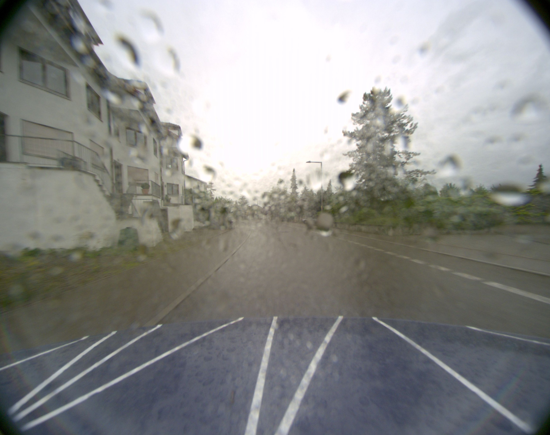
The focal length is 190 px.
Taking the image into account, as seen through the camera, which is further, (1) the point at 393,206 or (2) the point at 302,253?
(1) the point at 393,206

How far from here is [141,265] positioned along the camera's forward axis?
6562 mm

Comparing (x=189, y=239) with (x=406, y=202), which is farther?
(x=406, y=202)

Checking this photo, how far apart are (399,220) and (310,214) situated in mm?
25767

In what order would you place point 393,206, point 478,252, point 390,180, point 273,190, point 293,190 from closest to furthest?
point 478,252, point 393,206, point 390,180, point 273,190, point 293,190

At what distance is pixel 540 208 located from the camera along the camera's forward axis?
1568 cm

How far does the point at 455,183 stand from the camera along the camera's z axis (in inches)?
1697

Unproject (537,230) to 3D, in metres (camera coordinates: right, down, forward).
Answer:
(17.22, 0.73, 12.74)

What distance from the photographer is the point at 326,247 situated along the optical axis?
9.82 metres

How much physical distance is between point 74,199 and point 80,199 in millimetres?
309

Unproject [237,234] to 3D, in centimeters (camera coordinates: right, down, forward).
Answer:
(-364, 144, 1839)

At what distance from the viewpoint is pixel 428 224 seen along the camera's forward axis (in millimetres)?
11698

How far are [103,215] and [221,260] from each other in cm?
572

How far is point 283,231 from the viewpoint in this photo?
2118 cm

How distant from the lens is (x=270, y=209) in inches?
2902

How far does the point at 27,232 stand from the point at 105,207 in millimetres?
2643

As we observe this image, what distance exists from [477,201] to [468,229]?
8.82 meters

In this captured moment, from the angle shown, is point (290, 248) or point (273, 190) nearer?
point (290, 248)

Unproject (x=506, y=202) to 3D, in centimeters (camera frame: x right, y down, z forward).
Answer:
(1978, -151, 1657)

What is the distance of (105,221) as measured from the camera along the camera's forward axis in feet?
28.3

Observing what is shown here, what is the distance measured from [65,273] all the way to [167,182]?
16487 millimetres

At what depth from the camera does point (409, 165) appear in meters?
17.4

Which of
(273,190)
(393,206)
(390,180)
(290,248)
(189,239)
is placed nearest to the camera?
(290,248)
